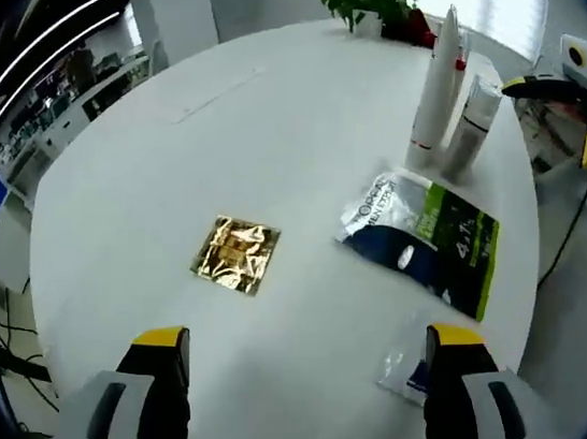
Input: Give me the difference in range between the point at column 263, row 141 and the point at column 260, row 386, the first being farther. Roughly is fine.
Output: 15 cm
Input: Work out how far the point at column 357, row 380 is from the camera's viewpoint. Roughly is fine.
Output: 13 cm
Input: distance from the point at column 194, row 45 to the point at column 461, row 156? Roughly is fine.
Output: 300 cm
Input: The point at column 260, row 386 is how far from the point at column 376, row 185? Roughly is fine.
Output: 21 cm
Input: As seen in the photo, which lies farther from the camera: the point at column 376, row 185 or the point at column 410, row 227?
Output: the point at column 376, row 185
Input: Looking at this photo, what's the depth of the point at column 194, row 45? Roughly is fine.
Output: 193 cm
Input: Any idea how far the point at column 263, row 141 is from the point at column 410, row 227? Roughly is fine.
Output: 20 cm
